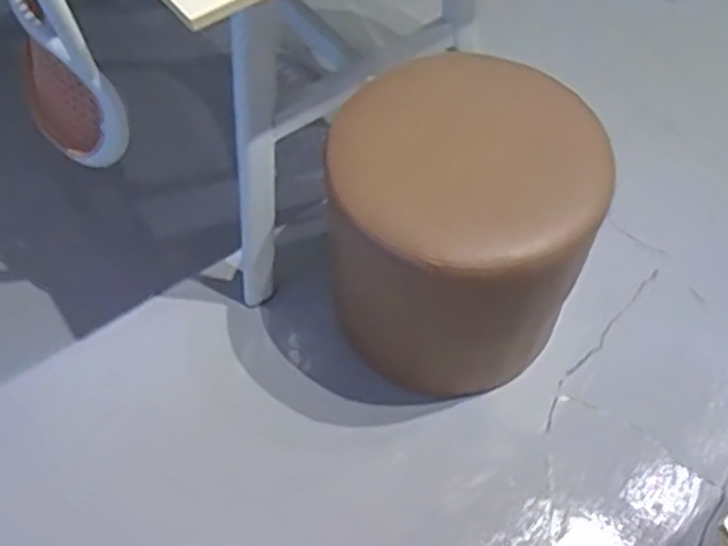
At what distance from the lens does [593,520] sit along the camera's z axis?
3.964ft

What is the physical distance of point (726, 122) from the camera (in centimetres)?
201.9

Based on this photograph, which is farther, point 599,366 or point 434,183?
point 599,366

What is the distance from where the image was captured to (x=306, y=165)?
139.9 centimetres

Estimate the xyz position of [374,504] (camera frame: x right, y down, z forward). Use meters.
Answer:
(0.017, 0.374, 1.235)

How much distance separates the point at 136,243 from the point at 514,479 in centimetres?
91.1

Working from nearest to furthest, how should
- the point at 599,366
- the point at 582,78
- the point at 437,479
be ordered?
1. the point at 437,479
2. the point at 599,366
3. the point at 582,78

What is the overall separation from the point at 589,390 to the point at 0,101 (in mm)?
1349

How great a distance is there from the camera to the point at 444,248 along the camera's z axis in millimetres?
1011

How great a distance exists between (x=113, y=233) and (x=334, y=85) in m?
0.745

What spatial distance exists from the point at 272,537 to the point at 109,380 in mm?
402

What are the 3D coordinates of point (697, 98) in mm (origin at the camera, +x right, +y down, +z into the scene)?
(875, -457, 2004)

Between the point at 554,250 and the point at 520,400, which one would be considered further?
the point at 520,400

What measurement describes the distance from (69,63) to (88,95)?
0.056m

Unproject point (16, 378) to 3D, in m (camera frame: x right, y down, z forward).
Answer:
(-0.604, 0.184, 1.329)

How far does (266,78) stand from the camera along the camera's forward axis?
3.410 ft

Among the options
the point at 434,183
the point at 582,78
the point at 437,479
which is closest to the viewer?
the point at 434,183

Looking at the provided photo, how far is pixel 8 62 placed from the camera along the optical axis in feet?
5.412

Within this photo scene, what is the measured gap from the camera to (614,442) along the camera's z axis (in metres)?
1.279

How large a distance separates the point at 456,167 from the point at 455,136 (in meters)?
0.043

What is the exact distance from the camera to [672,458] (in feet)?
4.114

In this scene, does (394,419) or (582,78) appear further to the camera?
(582,78)

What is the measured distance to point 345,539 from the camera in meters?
1.224
